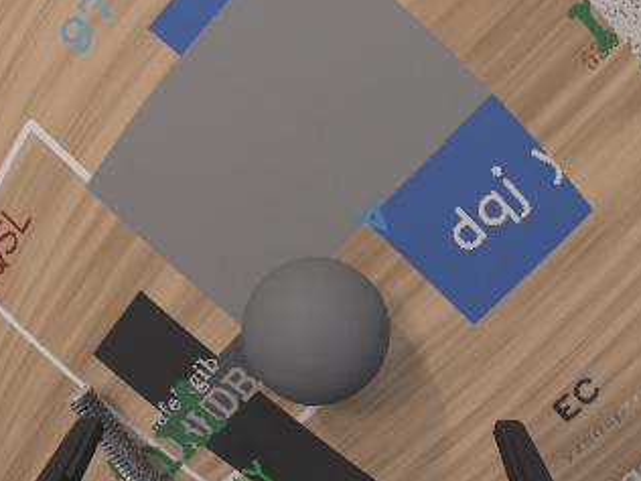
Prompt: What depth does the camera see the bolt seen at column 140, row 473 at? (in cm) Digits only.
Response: 16.3

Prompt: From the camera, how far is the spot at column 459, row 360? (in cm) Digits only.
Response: 15.6

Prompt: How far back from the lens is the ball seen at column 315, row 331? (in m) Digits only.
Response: 0.116

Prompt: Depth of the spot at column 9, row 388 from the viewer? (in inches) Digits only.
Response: 6.9

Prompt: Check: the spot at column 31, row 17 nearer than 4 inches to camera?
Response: No

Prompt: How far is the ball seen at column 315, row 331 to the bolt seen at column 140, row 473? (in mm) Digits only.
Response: 100

